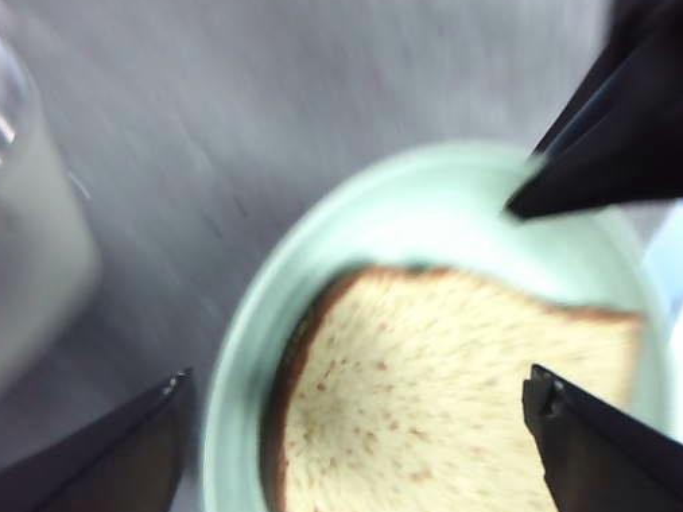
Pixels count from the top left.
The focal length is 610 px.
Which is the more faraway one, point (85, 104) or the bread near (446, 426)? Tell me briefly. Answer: Probably point (85, 104).
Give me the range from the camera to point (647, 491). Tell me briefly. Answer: Maybe 8 cm.
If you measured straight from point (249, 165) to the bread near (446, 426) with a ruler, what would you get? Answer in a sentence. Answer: That's roughly 29 cm.
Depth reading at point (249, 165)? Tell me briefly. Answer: Depth: 45 cm.
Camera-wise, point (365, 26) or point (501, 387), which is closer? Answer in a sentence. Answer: Point (501, 387) is nearer the lens.
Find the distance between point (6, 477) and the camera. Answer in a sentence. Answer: It's roughly 9 cm from the lens.
